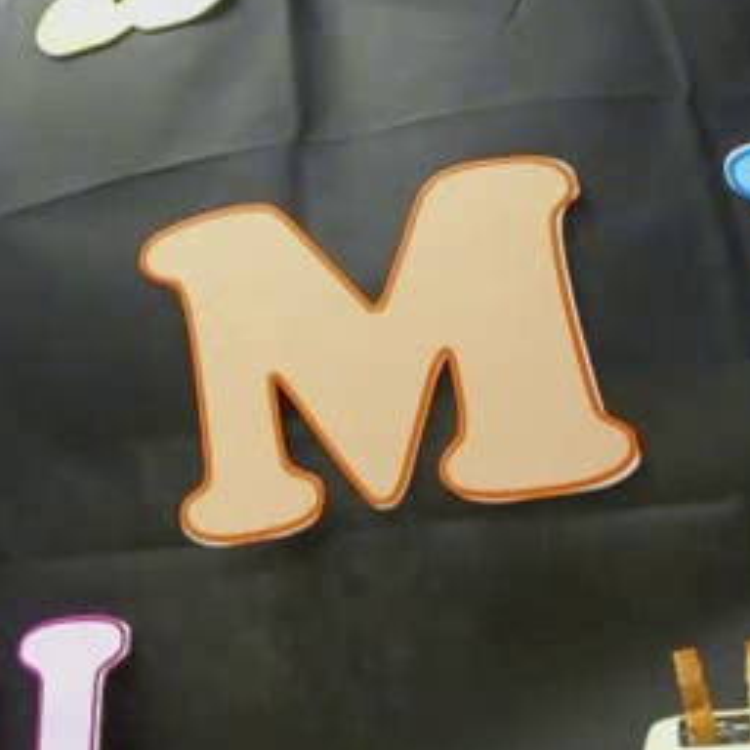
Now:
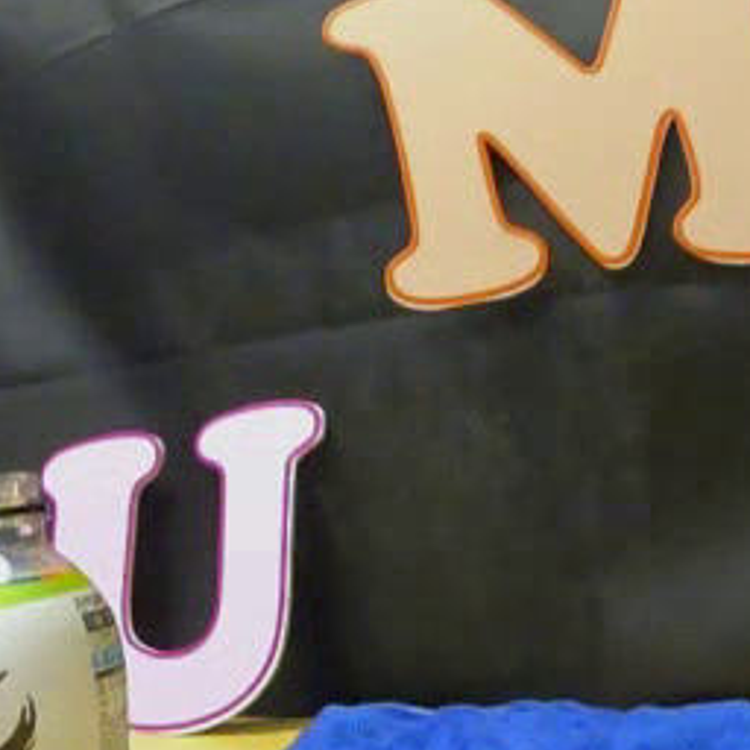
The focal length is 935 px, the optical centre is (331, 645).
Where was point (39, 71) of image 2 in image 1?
out of view
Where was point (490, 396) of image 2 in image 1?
[274, 623]
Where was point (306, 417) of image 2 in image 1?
[113, 633]
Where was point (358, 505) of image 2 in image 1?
[159, 713]
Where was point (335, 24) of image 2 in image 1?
[151, 253]
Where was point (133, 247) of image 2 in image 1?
out of view
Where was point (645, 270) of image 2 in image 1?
[413, 509]
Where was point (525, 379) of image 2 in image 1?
[304, 608]
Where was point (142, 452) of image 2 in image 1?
out of view
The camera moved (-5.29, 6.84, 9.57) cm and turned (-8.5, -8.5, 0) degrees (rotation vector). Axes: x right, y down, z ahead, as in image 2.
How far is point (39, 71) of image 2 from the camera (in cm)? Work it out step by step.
In image 1: out of view, so can't triangulate
Estimated depth ≈ 76.1 cm
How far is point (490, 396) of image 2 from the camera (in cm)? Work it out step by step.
In image 1: (274, 623)
Lens distortion: too large to triangulate
Estimated depth ≈ 65.7 cm
